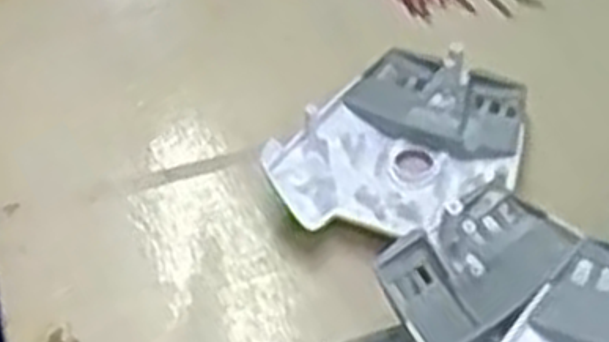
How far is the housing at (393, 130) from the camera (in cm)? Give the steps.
Endpoints: (277, 194), (525, 88)
Actual size: about 11.5 cm
Size in the image = sqrt((525 - 277)^2 + (194 - 88)^2) = 270 px
Focal length: about 1220 px
Depth = focal length * actual size / size in the image = 1220 * 11.5 / 270 = 52.0 cm
